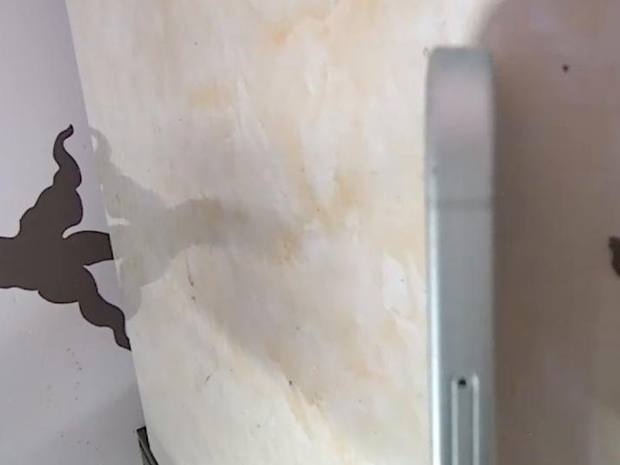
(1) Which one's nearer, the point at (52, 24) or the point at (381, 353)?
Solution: the point at (381, 353)
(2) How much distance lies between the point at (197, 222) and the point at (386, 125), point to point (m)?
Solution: 0.209 metres
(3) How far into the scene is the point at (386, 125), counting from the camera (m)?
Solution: 0.159 metres
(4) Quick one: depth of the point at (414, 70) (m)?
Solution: 0.142 metres
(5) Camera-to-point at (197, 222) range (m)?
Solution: 0.352 metres
